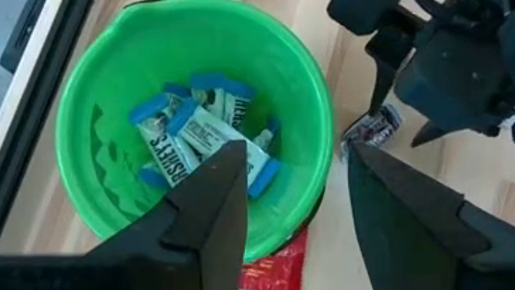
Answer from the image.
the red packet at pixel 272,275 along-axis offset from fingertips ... 21 centimeters.
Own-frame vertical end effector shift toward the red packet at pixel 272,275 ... Down.
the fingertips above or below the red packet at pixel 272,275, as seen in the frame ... Above.
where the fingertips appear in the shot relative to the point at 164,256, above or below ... Above.
